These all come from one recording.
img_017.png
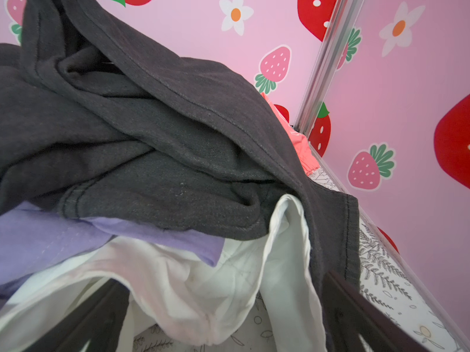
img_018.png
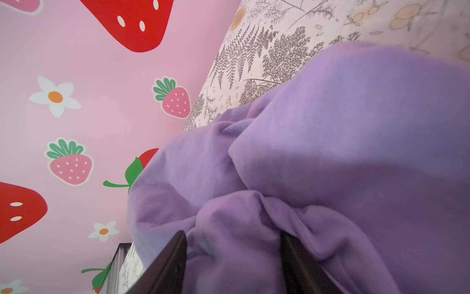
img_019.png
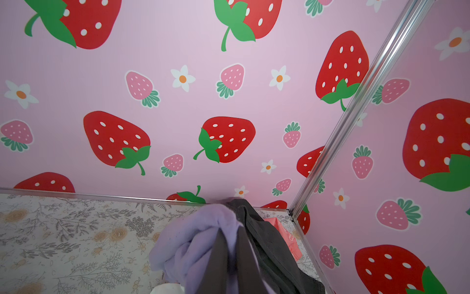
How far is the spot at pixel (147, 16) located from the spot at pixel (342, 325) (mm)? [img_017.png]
~454 mm.
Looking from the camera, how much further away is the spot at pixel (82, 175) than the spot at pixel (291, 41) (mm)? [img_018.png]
~184 mm.
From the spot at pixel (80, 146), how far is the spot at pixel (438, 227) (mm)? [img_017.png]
~375 mm.
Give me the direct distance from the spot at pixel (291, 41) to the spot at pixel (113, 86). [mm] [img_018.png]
~332 mm.
